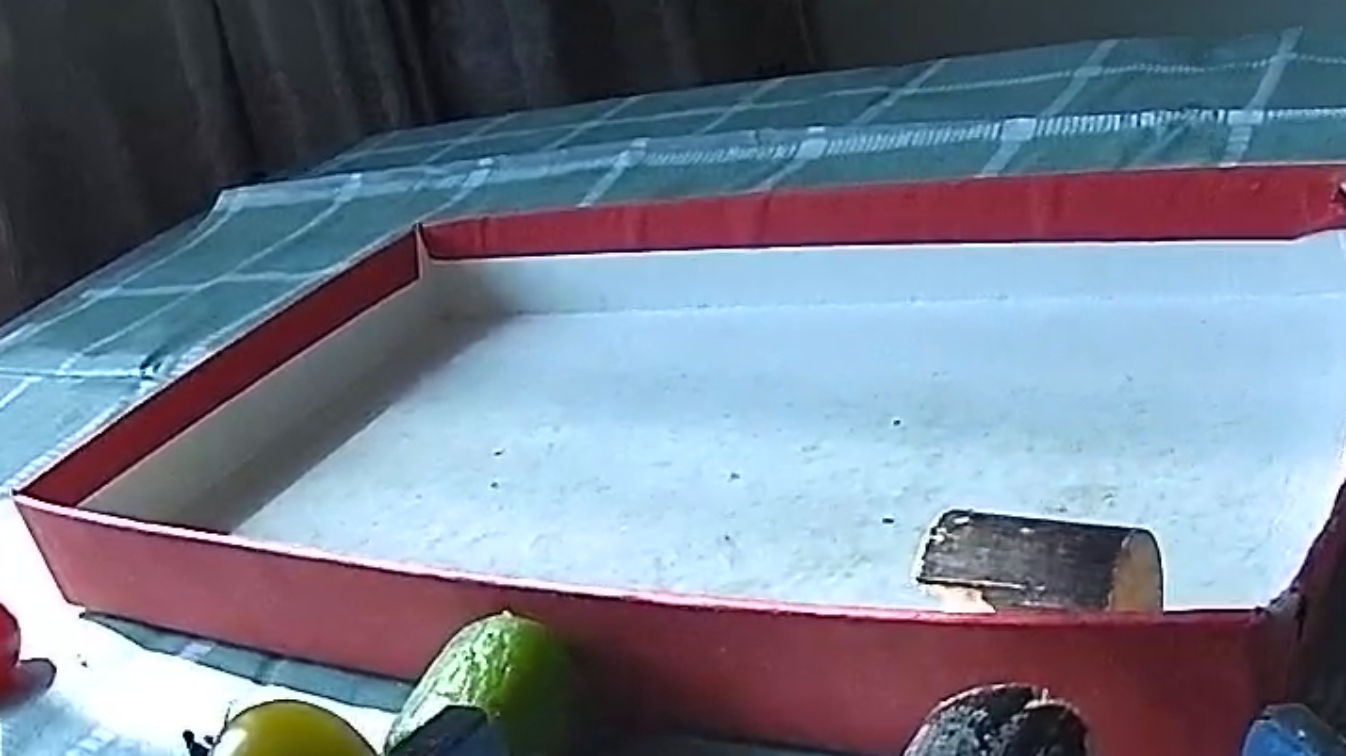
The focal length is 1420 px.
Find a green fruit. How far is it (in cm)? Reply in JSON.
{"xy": [509, 670], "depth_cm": 22.6}
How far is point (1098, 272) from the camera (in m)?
0.370
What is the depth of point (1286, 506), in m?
0.271
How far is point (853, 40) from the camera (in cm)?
144.5
